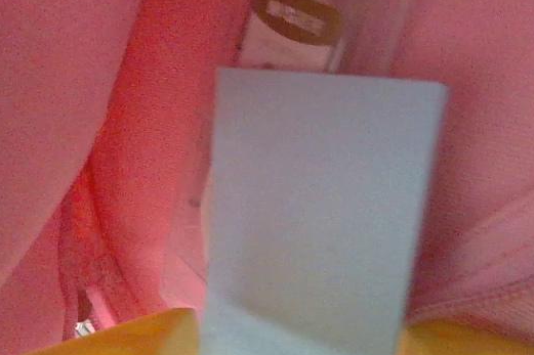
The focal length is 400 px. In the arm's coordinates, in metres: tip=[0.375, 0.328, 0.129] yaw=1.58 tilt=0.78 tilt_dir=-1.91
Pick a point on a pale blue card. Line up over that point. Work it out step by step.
Pale blue card: pixel (322, 235)
Where the gripper would land: (294, 327)
Error right in the picture ~ 0.008 m
Error up in the picture ~ 0.026 m
Picture right, in the arm's axes = (cos(yaw), sin(yaw)) = (cos(1.58), sin(1.58)) = (-0.009, 1.000)
Picture up, in the arm's axes = (-sin(yaw), cos(yaw)) = (-1.000, -0.009)
Move = error right * picture right + error up * picture up = 0.008 * (-0.009, 1.000) + 0.026 * (-1.000, -0.009) = (-0.026, 0.008) m
Goal = tip + move = (0.375, 0.328) + (-0.026, 0.008) = (0.349, 0.336) m
Distance to move = sqrt((-0.026)**2 + 0.008**2) = 0.027 m
Lined up before the move (within 0.02 m)? 0.027 >= 0.02, so no
